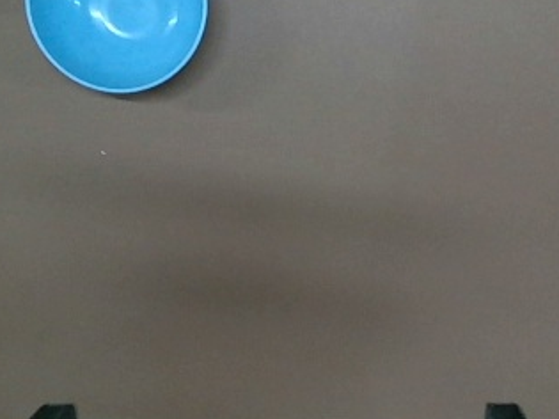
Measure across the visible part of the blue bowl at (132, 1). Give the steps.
Actual size ≈ 13.2 cm
Edges: (27, 1), (206, 1)
Size in pixels = 206 - 27 = 179 px
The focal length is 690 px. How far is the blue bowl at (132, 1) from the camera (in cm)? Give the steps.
Distance from the camera = focal length · actual size / size in pixels = 690 · 13.2 / 179 = 50.9 cm
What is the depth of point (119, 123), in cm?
57.9
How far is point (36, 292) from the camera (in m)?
0.599
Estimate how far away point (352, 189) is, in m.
0.598
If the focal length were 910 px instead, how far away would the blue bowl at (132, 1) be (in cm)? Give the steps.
Distance from the camera = focal length · actual size / size in pixels = 910 · 13.2 / 179 = 67.1 cm
